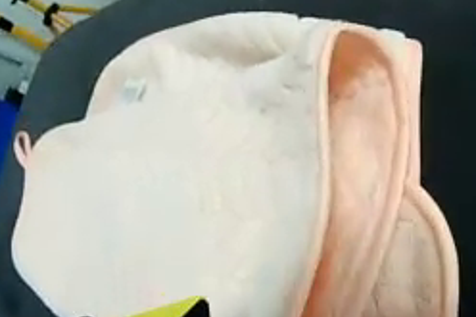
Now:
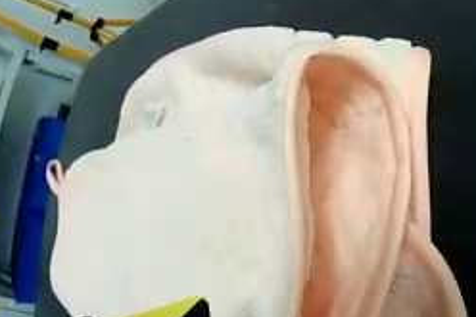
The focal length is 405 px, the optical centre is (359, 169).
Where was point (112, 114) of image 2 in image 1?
[83, 90]
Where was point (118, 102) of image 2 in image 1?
[91, 79]
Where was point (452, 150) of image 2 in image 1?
[433, 129]
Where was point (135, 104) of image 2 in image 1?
[111, 81]
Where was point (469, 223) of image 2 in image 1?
[448, 189]
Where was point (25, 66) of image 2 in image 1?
out of view
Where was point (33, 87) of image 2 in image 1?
out of view
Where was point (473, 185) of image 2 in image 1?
[451, 157]
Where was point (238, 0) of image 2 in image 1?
out of view
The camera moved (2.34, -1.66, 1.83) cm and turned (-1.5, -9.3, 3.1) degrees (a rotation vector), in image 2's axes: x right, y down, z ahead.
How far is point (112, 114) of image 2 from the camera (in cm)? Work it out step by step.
In image 1: (83, 90)
Lens distortion: too large to triangulate
Depth by eye ≈ 41.1 cm
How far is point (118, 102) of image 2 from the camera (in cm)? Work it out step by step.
In image 1: (91, 79)
Lens distortion: too large to triangulate
Depth by eye ≈ 40.6 cm
